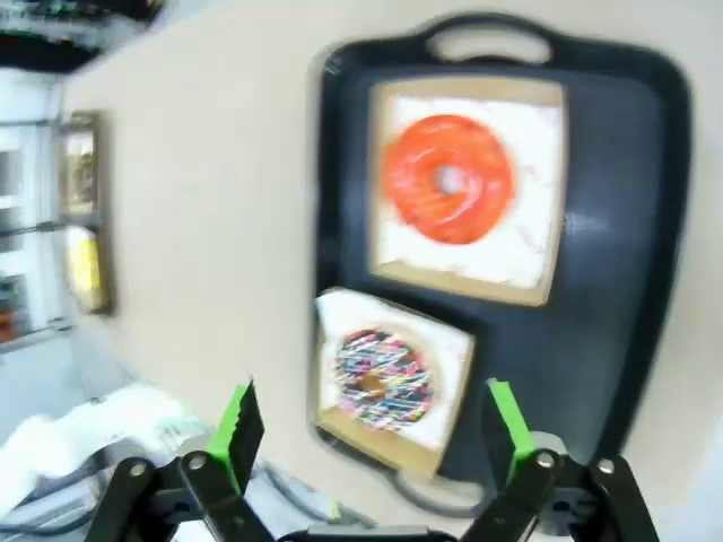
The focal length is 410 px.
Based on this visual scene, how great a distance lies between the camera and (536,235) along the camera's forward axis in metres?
0.27

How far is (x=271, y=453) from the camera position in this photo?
49.5cm

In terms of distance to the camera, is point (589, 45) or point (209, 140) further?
point (209, 140)

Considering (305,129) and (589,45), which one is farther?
(305,129)

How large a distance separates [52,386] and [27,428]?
3.66 metres

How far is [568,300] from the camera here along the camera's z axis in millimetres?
270

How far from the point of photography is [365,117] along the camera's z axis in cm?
32.1

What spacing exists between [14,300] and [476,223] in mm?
4312

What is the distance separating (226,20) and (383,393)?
0.42 meters

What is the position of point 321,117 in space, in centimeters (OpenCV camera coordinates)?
(-3.9, -13.8, 32.8)

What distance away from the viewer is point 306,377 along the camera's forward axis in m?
0.43

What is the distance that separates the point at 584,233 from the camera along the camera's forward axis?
25.5 centimetres

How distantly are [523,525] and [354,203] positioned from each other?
0.30m

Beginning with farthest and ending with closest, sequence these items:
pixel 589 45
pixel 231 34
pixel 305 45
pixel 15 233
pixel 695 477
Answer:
pixel 15 233
pixel 231 34
pixel 305 45
pixel 695 477
pixel 589 45

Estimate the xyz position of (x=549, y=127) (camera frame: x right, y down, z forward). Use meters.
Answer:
(0.124, -0.104, 0.247)

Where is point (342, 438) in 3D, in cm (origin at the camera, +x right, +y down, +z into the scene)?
(-2.3, 14.9, 36.7)

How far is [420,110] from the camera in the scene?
0.28 m

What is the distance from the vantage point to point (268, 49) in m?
0.35

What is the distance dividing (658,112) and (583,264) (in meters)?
0.12

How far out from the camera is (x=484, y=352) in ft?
1.02

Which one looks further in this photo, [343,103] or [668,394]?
[343,103]

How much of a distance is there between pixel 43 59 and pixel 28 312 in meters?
2.50

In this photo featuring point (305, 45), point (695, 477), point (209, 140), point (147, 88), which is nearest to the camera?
point (695, 477)
